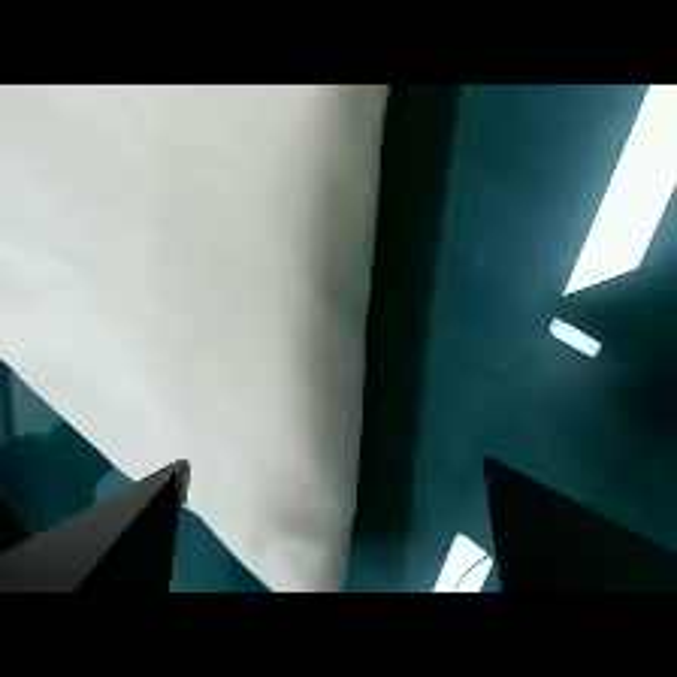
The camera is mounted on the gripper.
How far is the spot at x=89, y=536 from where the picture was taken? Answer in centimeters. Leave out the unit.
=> 12.5
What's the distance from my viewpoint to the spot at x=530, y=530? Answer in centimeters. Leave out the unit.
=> 13.5
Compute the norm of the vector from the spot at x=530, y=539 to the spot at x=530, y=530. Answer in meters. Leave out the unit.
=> 0.002
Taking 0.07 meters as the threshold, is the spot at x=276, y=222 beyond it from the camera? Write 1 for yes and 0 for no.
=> 1
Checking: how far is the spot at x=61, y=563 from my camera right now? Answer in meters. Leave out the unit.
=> 0.114
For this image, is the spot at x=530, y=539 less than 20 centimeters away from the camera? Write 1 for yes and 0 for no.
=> 1
